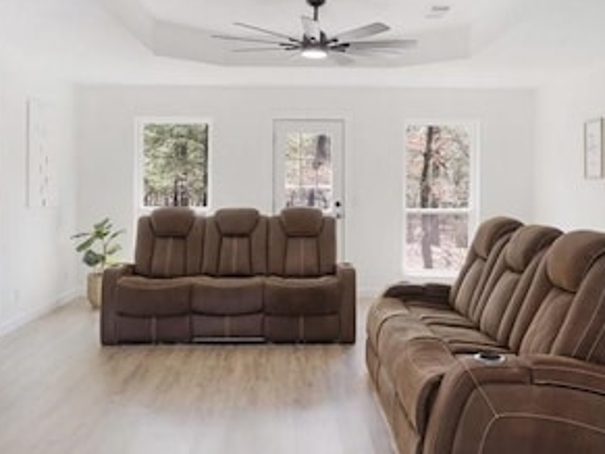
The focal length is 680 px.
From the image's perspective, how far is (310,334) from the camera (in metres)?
5.44

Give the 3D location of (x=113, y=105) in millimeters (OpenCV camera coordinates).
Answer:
(-2203, -1424, 7828)

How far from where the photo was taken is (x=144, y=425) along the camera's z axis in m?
3.64

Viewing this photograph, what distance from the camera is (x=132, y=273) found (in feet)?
18.5

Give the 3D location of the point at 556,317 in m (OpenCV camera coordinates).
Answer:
(1.13, 0.40, 3.02)

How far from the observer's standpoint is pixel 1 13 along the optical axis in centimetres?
446

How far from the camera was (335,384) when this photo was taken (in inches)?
173

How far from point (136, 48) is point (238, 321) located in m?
2.45

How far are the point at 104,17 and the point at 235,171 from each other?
3450mm

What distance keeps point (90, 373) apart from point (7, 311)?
167 centimetres

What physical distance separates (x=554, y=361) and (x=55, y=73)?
228 inches

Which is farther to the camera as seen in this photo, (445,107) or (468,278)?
(445,107)

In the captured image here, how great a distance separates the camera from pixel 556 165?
288 inches

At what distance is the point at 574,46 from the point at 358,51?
5.92ft

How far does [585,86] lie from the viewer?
21.6 ft

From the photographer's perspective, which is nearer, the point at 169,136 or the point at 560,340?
the point at 560,340

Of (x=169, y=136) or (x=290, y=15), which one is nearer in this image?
(x=290, y=15)

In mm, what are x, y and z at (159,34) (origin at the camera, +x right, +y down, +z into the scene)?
(-1292, -1739, 6028)

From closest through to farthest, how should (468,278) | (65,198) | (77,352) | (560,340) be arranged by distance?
(560,340)
(468,278)
(77,352)
(65,198)

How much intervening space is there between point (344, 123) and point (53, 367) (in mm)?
4437

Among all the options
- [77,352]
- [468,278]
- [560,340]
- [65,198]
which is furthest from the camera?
[65,198]

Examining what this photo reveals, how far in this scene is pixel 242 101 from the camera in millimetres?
7865

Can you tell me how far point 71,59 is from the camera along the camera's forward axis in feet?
20.0
